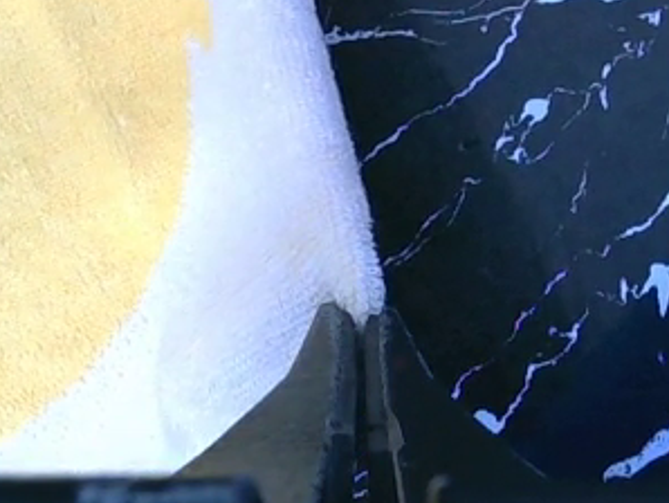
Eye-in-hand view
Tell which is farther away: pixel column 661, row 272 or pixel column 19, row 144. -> pixel column 661, row 272
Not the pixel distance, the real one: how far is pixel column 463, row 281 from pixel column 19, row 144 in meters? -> 0.109
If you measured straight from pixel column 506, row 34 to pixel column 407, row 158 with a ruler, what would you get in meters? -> 0.041
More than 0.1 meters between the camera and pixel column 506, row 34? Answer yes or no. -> yes
